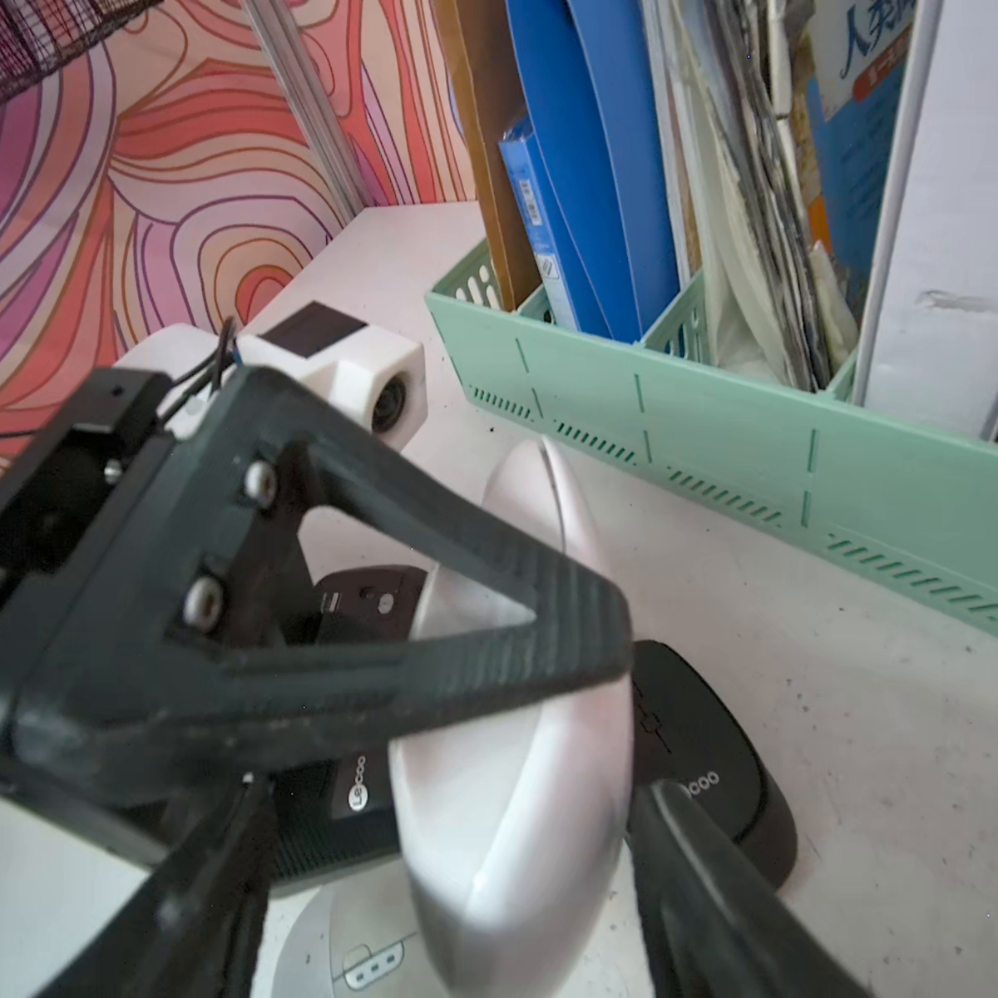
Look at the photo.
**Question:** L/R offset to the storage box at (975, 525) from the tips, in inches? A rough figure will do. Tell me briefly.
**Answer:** From here, 7 inches to the right.

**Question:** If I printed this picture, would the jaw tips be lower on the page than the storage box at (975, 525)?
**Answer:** Yes.

